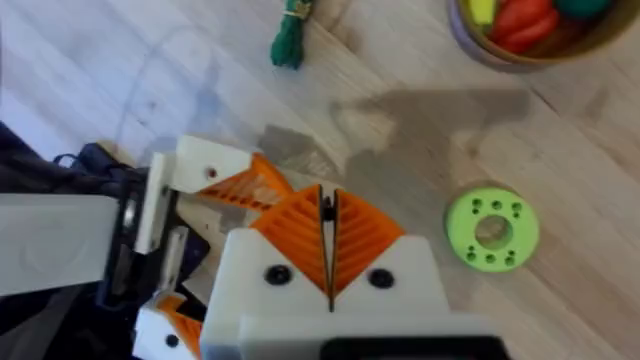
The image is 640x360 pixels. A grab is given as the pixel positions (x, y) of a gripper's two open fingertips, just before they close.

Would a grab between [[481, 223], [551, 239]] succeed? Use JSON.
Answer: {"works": true}

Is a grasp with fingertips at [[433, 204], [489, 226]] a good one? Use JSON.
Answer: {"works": true}

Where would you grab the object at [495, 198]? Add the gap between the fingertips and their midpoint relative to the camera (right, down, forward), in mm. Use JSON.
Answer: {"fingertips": [[448, 256], [488, 226]], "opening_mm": 54, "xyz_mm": [156, 74, 398]}

